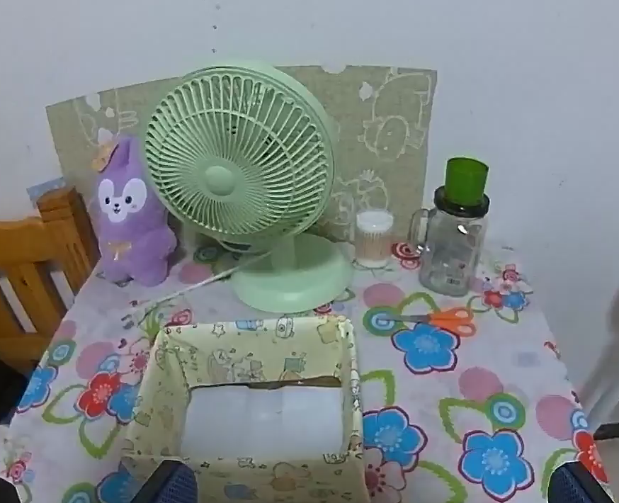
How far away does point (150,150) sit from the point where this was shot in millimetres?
443
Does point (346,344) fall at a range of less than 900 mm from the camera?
Yes.
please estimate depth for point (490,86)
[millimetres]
553
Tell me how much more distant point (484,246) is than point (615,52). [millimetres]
190
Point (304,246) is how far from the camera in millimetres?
656
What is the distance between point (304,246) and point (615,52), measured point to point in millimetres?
567
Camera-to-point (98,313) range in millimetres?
600
